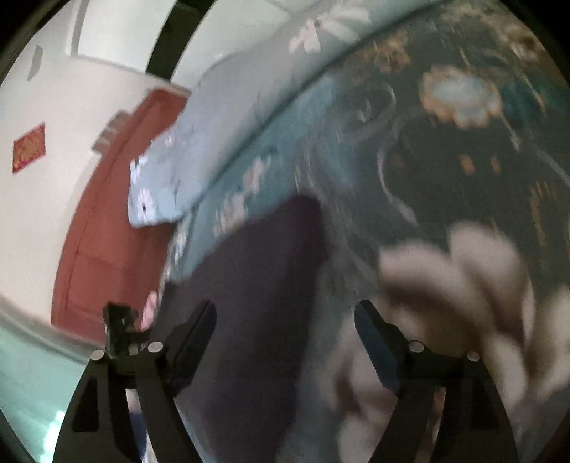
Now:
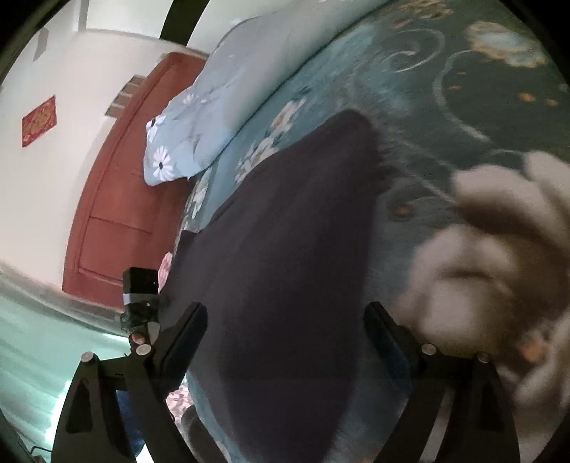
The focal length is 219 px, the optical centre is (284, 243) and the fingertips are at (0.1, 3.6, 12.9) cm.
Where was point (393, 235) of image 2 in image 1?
[329, 305]
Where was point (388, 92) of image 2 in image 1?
[339, 162]
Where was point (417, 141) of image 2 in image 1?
[356, 220]
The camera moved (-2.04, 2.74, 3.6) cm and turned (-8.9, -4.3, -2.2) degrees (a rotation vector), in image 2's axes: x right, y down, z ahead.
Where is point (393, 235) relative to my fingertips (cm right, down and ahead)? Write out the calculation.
Same point in image 1: (329, 305)
Lens distortion: too large to triangulate
Estimated depth ≈ 11.5 cm
Right of the camera ≈ 6.3 cm
Down from the camera ≈ -0.5 cm
From the fingertips = (right, down, depth) - fingertips = (6.3, -0.5, 11.5) - (0.1, 3.6, 12.9) = (6.2, -4.1, -1.4) cm
Would closing now pinch that exact spot? no
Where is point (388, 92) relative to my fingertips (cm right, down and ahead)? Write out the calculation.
Same point in image 1: (339, 162)
Lens distortion: too large to triangulate
Estimated depth ≈ 13.6 cm
Right of the camera ≈ 8.9 cm
Down from the camera ≈ -12.9 cm
From the fingertips = (right, down, depth) - fingertips = (8.9, -12.9, 13.6) - (0.1, 3.6, 12.9) = (8.8, -16.5, 0.7) cm
Would closing now pinch that exact spot? no
